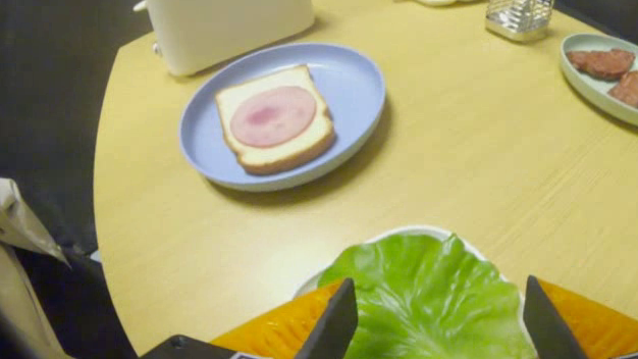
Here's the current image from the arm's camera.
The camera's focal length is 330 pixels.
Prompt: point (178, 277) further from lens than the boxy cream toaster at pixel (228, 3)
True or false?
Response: false

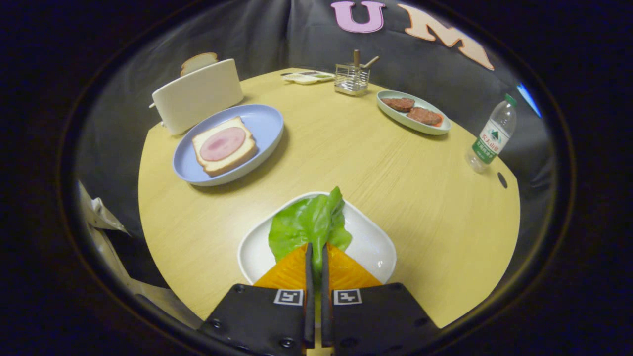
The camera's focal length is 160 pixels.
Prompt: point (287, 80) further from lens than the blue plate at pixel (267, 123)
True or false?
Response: true

